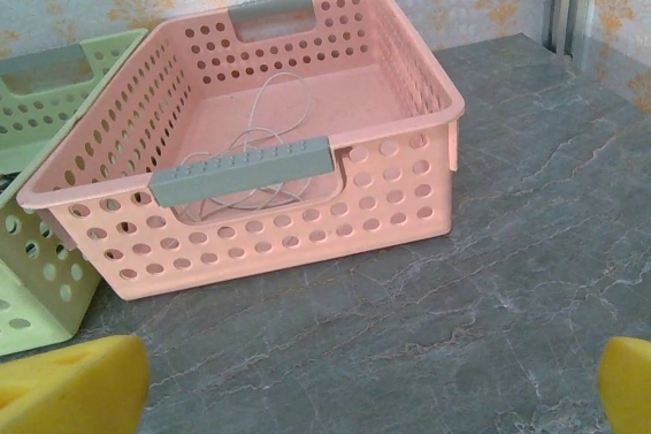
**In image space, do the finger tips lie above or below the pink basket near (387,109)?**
below

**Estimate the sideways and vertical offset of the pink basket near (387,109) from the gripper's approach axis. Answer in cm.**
1.2 cm to the right, 3.4 cm down

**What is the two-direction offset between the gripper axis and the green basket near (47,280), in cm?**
16.0 cm to the left, 6.3 cm down

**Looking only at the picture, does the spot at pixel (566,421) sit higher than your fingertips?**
no

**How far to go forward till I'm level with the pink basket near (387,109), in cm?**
30.6 cm

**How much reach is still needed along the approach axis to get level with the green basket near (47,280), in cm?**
10.8 cm

